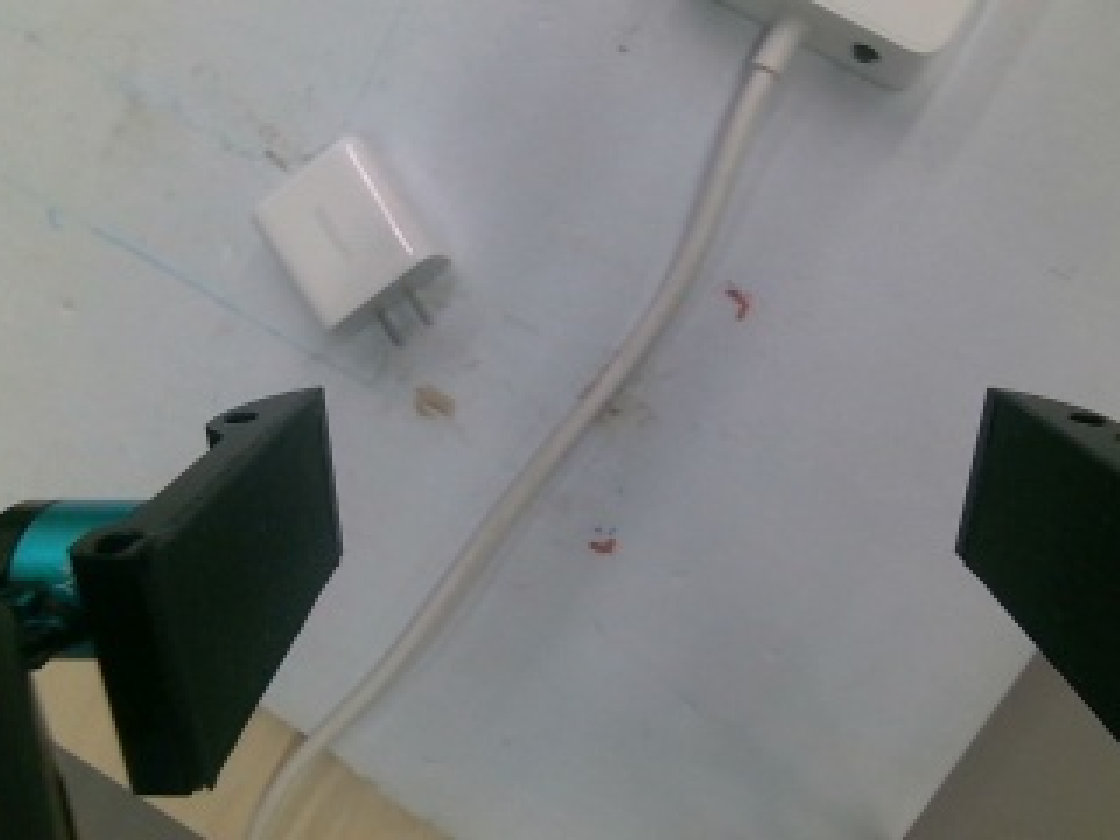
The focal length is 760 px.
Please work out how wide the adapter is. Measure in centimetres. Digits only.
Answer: 4.3
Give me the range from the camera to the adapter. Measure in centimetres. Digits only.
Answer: 24.3
